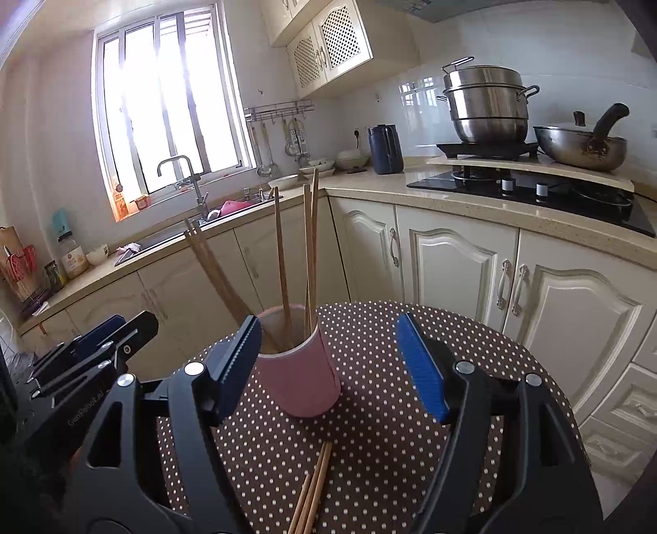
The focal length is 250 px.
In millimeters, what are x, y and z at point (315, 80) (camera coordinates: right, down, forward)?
(-89, -1011, 1245)

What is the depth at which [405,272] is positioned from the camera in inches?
34.18

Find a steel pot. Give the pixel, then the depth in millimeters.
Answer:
(486,103), 541 millimeters

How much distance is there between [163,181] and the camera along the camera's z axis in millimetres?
1279

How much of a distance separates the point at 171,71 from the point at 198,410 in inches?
73.80

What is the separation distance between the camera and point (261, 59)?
127.2cm

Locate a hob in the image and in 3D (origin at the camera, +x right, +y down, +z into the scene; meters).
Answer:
(533,193), at (0.526, -0.154, 0.488)

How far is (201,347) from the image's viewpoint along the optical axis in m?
0.961

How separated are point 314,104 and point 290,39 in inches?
20.41

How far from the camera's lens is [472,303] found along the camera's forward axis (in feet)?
2.108

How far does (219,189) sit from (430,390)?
152.9 cm

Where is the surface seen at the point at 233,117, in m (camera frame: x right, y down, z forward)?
(-0.624, -0.865, 1.378)

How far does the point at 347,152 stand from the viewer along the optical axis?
1536 mm

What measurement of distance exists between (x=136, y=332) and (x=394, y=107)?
5.064 feet

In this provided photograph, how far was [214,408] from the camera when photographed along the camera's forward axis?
0.200 ft

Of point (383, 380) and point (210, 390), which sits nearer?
point (210, 390)

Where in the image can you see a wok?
(583, 143)

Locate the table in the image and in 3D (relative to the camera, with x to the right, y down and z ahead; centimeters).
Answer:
(390, 410), at (6.6, 17.6, 23.7)

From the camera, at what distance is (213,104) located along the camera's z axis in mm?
1302

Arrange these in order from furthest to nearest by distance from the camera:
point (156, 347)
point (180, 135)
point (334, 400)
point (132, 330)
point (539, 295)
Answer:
point (180, 135)
point (156, 347)
point (539, 295)
point (334, 400)
point (132, 330)

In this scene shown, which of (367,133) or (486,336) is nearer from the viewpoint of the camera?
(486,336)
